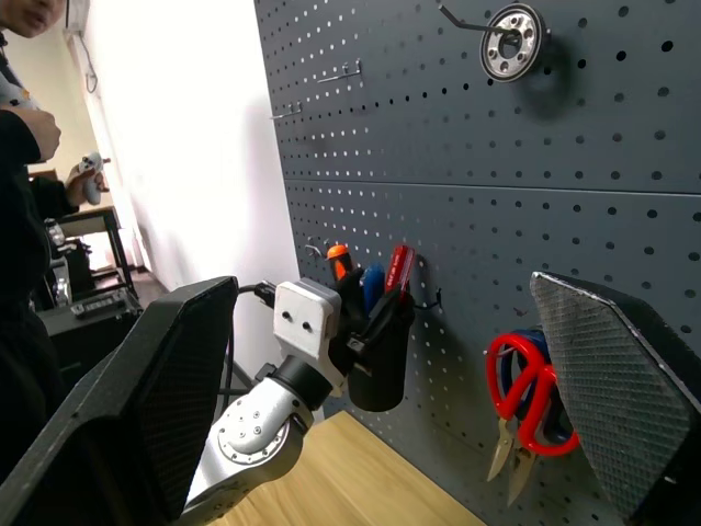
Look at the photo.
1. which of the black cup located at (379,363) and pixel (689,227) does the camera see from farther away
The black cup located at (379,363), by depth.
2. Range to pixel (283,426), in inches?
Roughly 12.8 inches from the viewpoint.
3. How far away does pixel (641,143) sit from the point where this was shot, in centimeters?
About 26.0 centimeters from the camera.
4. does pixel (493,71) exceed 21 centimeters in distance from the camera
Yes
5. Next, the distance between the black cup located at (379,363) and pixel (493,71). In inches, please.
I'd say 10.3 inches.
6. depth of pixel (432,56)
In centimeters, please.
Pixel (432,56) sits about 37.0 centimeters away.
